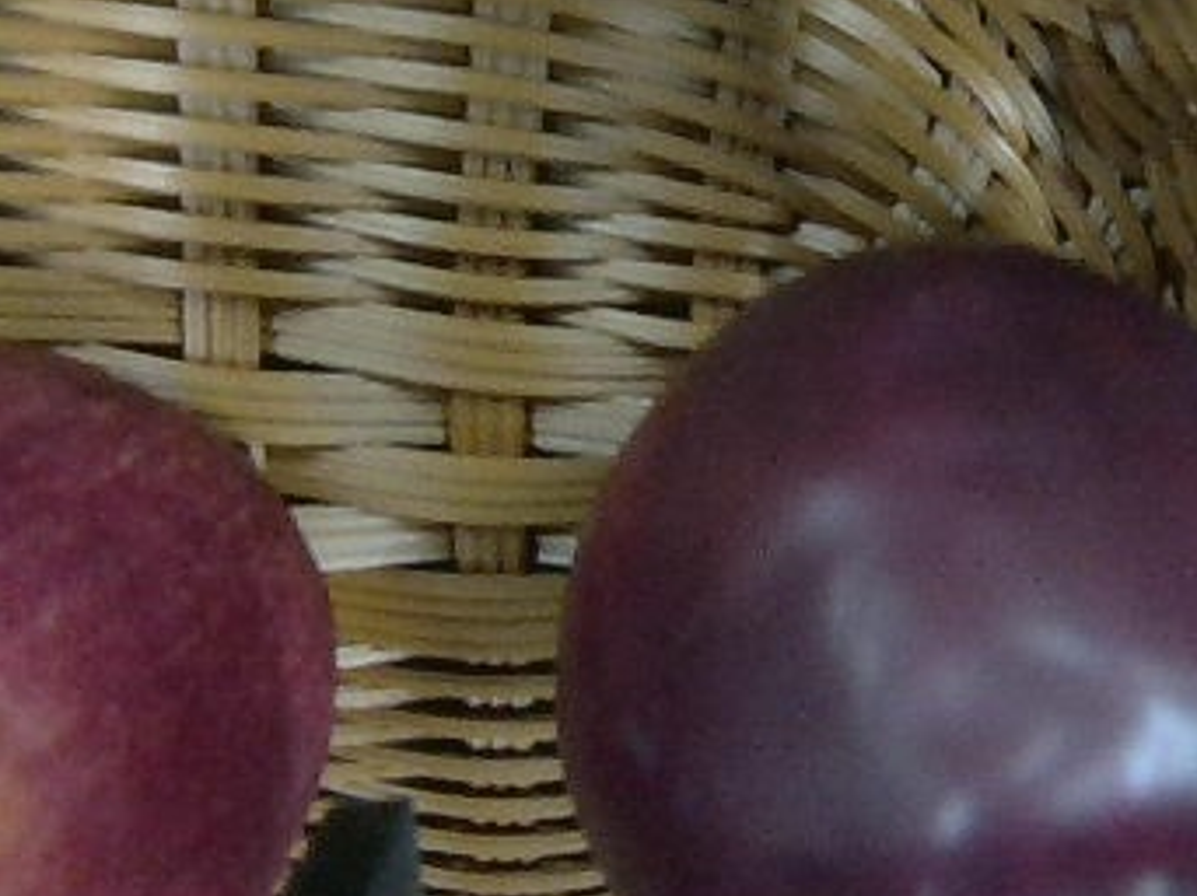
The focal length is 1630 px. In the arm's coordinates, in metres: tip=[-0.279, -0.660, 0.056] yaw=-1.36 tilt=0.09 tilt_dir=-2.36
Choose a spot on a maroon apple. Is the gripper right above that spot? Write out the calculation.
Maroon apple: at (981, 670)
Where the gripper would land: (903, 827)
Gap right in the picture ~ 0.003 m
Gap up in the picture ~ 0.030 m
Picture right, in the arm's axes = (cos(yaw), sin(yaw)) = (cos(-1.36), sin(-1.36)) = (0.209, -0.978)
Picture up, in the arm's axes = (-sin(yaw), cos(yaw)) = (0.978, 0.209)
Move = gap right * picture right + gap up * picture up = 0.003 * (0.209, -0.978) + 0.030 * (0.978, 0.209) = (0.030, 0.003) m
New position = tip + move = (-0.279, -0.660) + (0.030, 0.003) = (-0.249, -0.657) m
Distance to move = sqrt(0.030**2 + 0.003**2) = 0.030 m
Lined up (within 0.02 m)? 0.030 >= 0.02, so no
